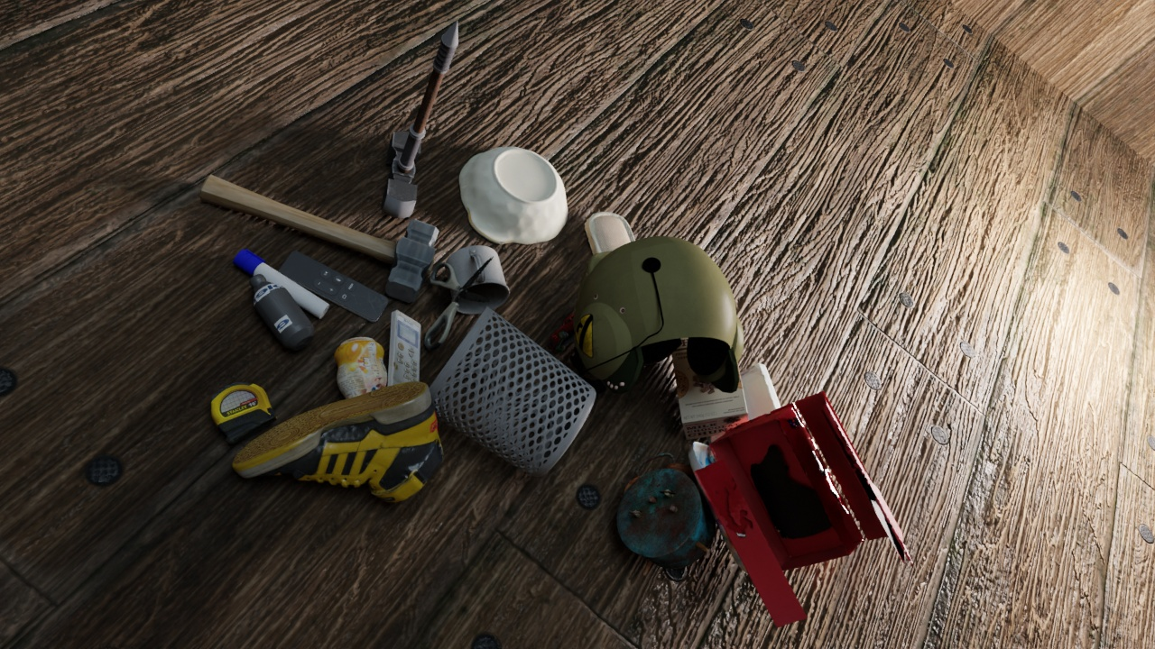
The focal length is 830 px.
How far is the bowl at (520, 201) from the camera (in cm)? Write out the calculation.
Edge pixels: (460, 193), (566, 194)
Real size parallel to the image plane ≈ 17.2 cm
Size in the image = √((566 − 460)² + (194 − 193)²) = 106 px
Distance from the camera = focal length × real size ÷ size in the image = 830 × 17.2 ÷ 106 = 134.7 cm
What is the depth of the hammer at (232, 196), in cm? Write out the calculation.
Edge pixels: (200, 192), (429, 267)
Real size parallel to the image plane ≈ 33.6 cm
Size in the image = √((429 − 200)² + (267 − 192)²) = 241 px
Distance from the camera = focal length × real size ÷ size in the image = 830 × 33.6 ÷ 241 = 115.7 cm
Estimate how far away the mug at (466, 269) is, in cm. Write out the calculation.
Edge pixels: (460, 248), (480, 313)
Real size parallel to the image plane ≈ 9.6 cm
Size in the image = √((480 − 460)² + (313 − 248)²) = 68 px
Distance from the camera = focal length × real size ÷ size in the image = 830 × 9.6 ÷ 68 = 117.2 cm
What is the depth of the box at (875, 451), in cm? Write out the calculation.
Edge pixels: (757, 371), (930, 480)
Real size parallel to the image plane ≈ 25.9 cm
Size in the image = √((930 − 757)² + (480 − 371)²) = 204 px
Distance from the camera = focal length × real size ÷ size in the image = 830 × 25.9 ÷ 204 = 105.4 cm
